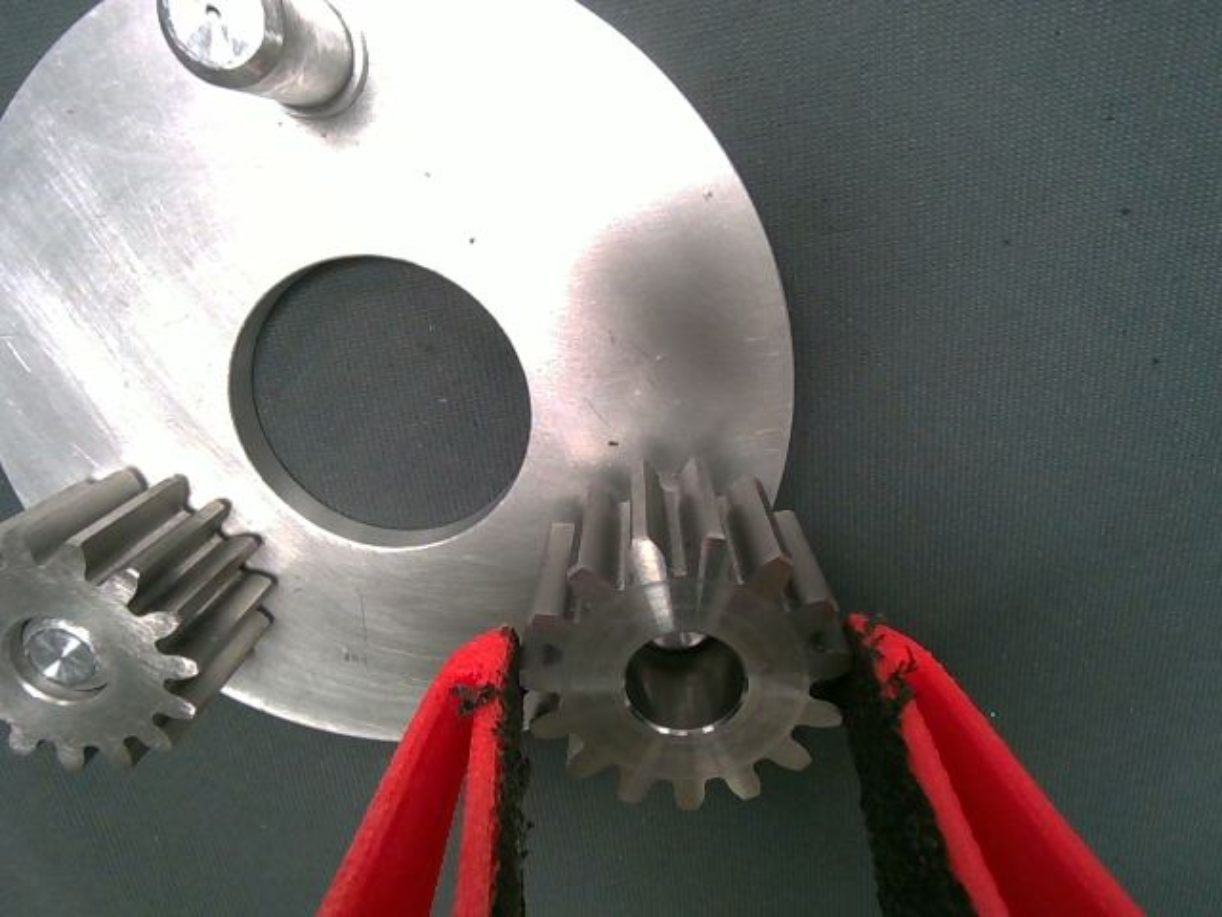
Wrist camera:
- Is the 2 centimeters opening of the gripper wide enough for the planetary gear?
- No
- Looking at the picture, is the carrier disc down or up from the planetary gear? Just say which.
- Up
